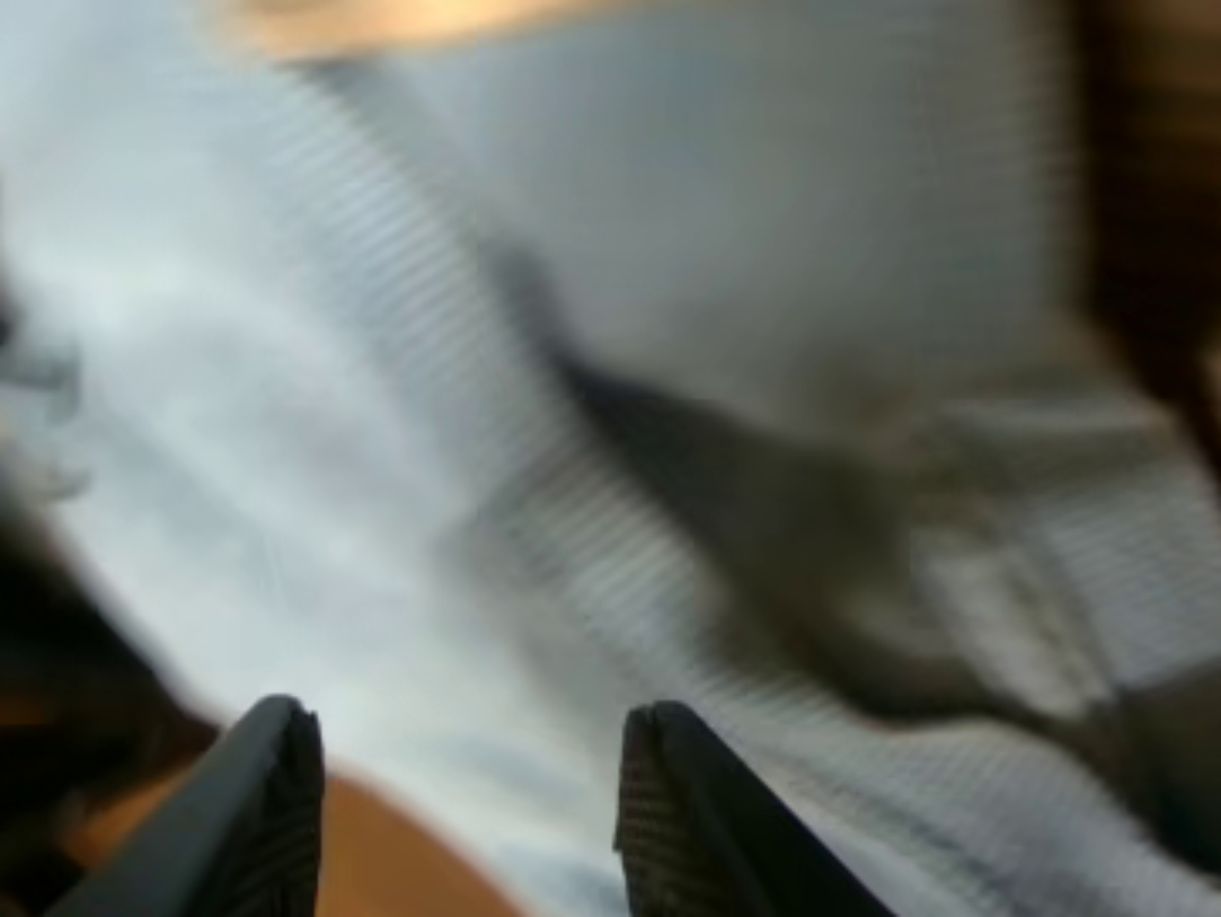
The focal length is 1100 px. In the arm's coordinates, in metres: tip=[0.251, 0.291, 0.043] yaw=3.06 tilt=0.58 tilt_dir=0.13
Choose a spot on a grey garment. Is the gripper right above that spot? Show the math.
Grey garment: pixel (600, 411)
Spot straight below the gripper: (686, 474)
Offset right in the image ≈ -0.011 m
Offset up in the image ≈ 0.005 m
Image right, in the arm's axes = (cos(yaw), sin(yaw)) = (cos(3.06), sin(3.06)) = (-0.997, 0.082)
Image up, in the arm's axes = (-sin(yaw), cos(yaw)) = (-0.082, -0.997)
Move = offset right × image right + offset up × image up = -0.011 × (-0.997, 0.082) + 0.005 × (-0.082, -0.997) = (0.011, -0.006) m
New position = tip + move = (0.251, 0.291) + (0.011, -0.006) = (0.262, 0.285) m
Distance to move = √(0.011² + (-0.006)²) = 0.013 m
Lined up (within 0.02 m)? 0.013 < 0.02, so yes
